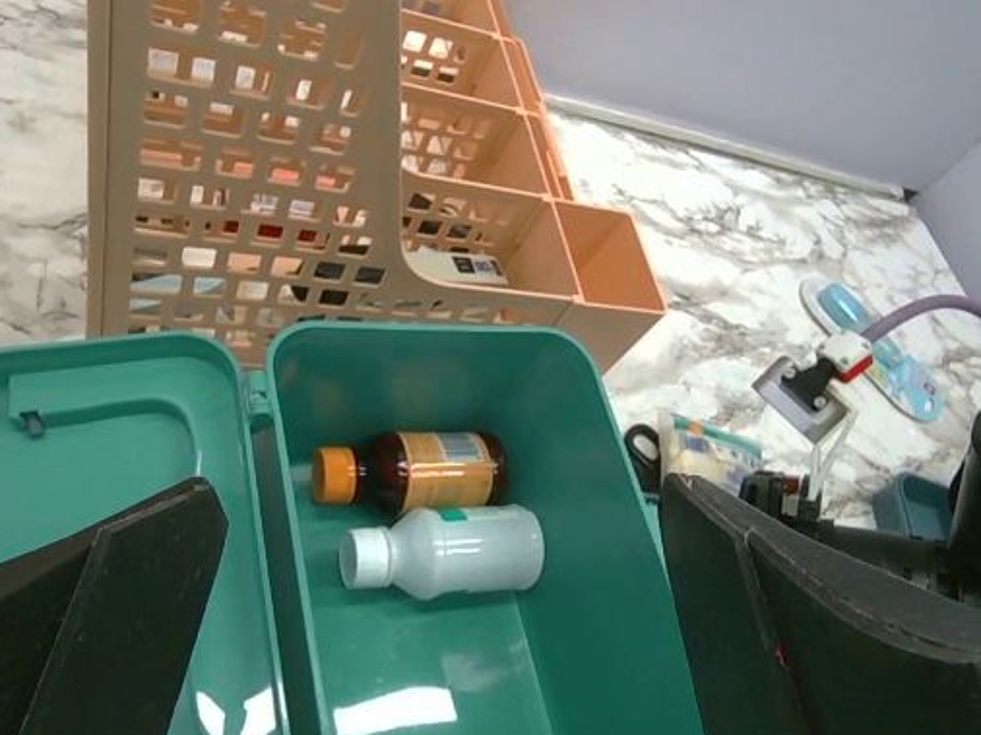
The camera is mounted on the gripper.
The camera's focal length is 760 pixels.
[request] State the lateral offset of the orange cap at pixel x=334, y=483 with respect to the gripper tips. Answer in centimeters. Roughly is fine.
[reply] Left by 6 cm.
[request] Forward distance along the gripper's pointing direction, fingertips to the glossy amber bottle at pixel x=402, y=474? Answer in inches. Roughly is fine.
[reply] 5 in.
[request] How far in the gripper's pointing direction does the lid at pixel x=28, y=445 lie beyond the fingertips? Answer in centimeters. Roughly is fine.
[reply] 8 cm.
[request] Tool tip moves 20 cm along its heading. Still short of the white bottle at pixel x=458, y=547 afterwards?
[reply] No.
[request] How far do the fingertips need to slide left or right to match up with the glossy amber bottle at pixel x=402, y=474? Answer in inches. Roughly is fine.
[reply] Left by 1 in.
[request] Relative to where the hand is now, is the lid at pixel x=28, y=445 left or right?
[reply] Left.
